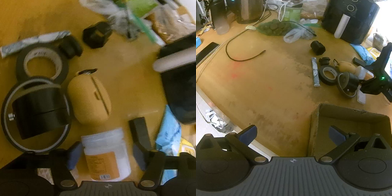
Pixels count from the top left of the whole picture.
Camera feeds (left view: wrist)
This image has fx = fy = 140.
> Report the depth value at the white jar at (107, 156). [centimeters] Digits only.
14.0
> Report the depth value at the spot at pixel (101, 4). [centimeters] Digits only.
27.4
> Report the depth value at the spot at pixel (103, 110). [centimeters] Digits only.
16.5
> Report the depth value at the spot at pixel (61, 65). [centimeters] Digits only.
18.1
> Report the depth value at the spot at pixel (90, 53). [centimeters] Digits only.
23.7
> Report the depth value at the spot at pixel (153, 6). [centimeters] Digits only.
32.6
